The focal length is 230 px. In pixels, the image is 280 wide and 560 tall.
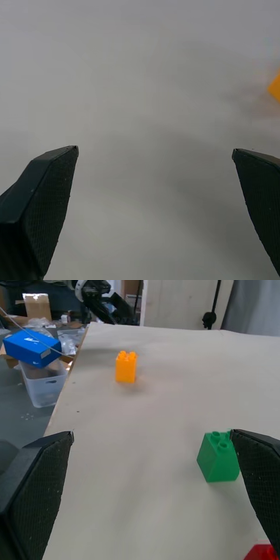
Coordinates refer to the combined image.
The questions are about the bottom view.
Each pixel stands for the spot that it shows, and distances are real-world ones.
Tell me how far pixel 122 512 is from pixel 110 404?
0.531ft

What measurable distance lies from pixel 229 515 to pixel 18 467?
0.574 feet

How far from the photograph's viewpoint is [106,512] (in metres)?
0.18

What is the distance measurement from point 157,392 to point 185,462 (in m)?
0.15

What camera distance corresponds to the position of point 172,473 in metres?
0.22

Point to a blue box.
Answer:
(31, 346)

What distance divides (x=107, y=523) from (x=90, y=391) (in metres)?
0.21

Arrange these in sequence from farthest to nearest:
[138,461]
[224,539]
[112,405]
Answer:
[112,405] → [138,461] → [224,539]

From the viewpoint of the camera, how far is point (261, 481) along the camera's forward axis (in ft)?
0.26

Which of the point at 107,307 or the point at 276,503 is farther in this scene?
the point at 107,307

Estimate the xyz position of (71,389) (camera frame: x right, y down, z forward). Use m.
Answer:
(-0.099, -0.044, 0.334)

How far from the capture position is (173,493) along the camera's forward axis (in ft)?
0.66

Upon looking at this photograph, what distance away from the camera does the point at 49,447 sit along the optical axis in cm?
7.7

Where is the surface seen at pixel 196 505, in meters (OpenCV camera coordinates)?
(0.047, 0.072, 0.193)

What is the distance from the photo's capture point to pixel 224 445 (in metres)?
0.20

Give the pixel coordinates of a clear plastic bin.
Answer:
(42, 380)

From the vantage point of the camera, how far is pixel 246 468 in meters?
0.09

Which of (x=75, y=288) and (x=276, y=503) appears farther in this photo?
(x=75, y=288)

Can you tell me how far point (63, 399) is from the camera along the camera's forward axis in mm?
313
